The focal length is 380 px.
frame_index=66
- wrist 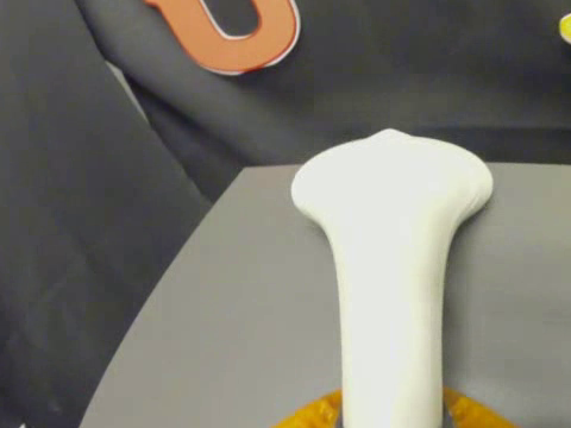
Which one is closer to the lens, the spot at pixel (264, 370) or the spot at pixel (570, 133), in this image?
The spot at pixel (264, 370)

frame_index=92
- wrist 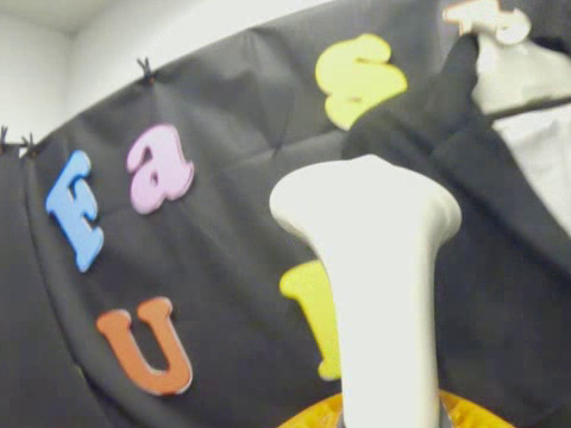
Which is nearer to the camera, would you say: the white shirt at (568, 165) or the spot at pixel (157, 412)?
The white shirt at (568, 165)

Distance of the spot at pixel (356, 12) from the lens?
About 32 inches

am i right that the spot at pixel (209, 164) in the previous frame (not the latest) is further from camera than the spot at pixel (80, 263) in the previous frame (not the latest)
Yes

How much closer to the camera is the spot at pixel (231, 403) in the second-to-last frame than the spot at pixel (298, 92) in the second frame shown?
26 inches

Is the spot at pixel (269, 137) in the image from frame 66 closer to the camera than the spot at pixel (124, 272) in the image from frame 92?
Yes

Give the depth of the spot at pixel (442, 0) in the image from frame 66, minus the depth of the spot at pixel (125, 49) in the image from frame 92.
-26 inches

